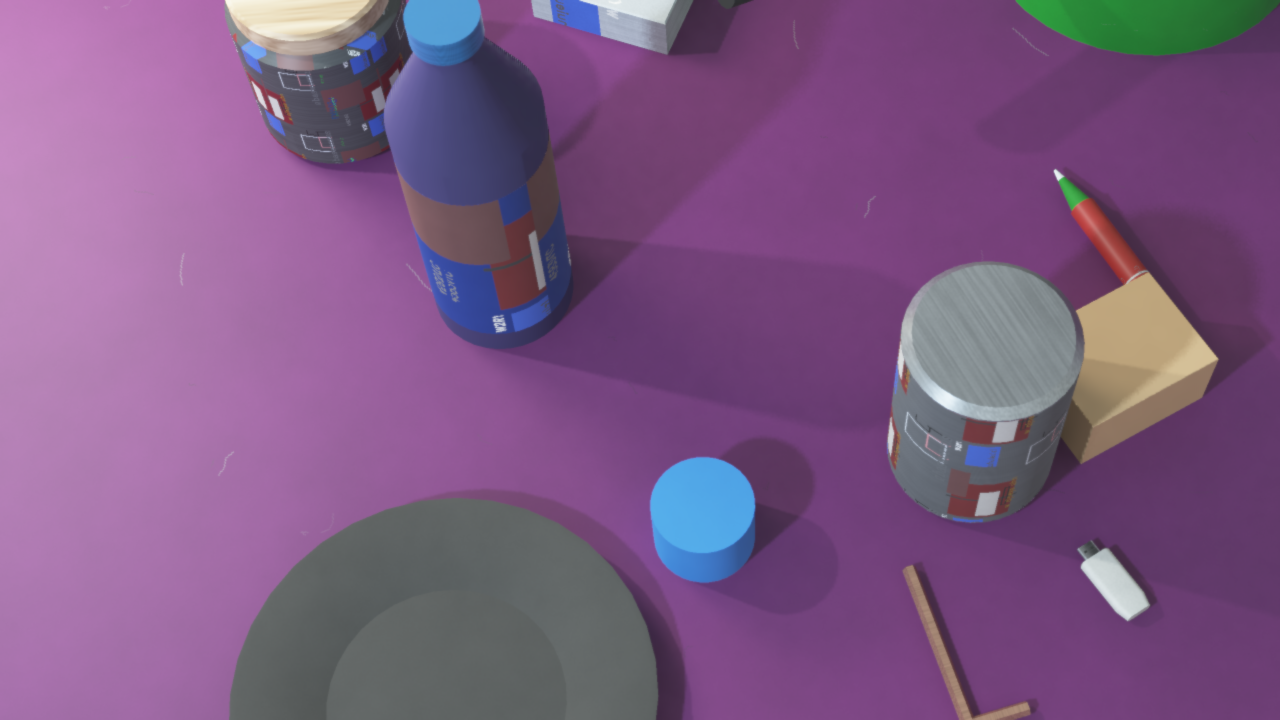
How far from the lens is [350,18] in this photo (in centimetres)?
90.4

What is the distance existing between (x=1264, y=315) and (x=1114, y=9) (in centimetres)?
16.8

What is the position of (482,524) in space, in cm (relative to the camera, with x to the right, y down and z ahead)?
(-7.0, 7.3, 88.0)

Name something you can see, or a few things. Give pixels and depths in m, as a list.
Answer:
- block (1133, 367): 0.872 m
- cylinder (703, 519): 0.853 m

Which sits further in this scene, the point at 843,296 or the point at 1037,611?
the point at 843,296

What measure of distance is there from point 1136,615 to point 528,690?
26.5 cm

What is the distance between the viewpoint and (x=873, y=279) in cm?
94.4

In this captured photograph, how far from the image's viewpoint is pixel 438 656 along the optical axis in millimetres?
862

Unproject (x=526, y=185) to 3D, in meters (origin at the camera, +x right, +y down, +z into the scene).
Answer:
(-0.048, -0.073, 0.831)

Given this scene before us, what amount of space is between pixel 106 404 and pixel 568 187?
0.245 metres

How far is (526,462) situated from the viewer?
0.908m

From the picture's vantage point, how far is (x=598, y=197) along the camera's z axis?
97.4 centimetres

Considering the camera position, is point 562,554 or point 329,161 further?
point 329,161

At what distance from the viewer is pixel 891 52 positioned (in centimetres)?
100.5

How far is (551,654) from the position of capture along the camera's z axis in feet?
2.820

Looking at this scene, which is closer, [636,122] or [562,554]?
[562,554]

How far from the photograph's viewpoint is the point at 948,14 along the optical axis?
1015 mm

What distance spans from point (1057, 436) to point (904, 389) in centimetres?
7.2
